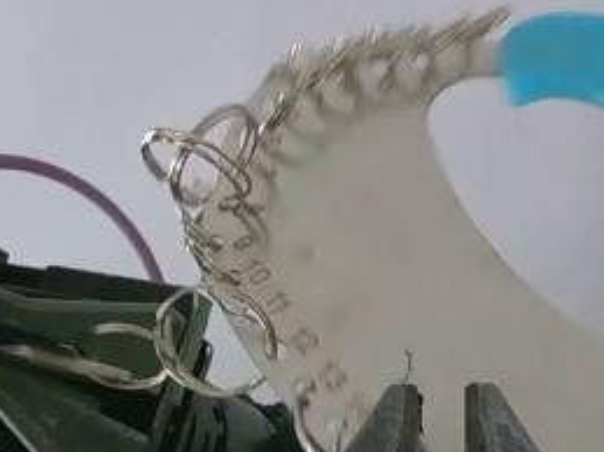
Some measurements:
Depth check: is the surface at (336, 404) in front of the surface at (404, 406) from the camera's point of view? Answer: No.
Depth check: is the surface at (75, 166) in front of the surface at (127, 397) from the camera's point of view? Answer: No.
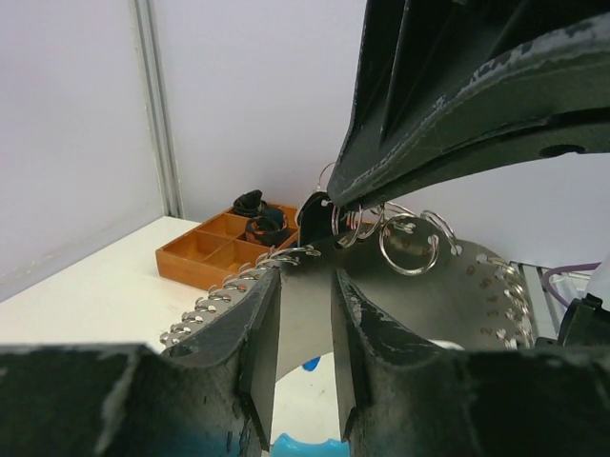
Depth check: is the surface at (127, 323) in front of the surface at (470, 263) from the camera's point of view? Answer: No.
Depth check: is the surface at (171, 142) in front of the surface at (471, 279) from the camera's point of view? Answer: No.
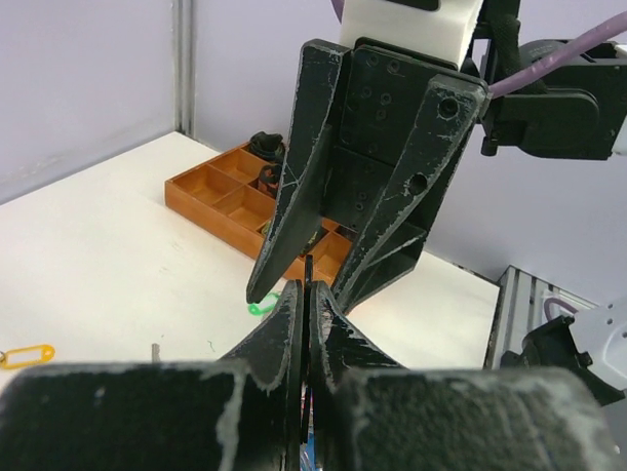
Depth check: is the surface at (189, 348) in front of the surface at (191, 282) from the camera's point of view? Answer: Yes.
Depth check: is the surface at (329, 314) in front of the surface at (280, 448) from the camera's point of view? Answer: No.
